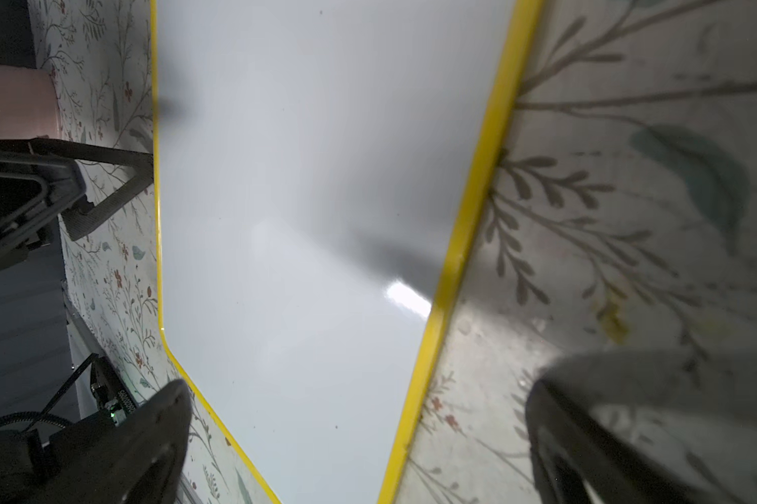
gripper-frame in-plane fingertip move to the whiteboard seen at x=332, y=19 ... 12 millimeters to the left; 89 millimeters up
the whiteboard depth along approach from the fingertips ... 71 millimeters
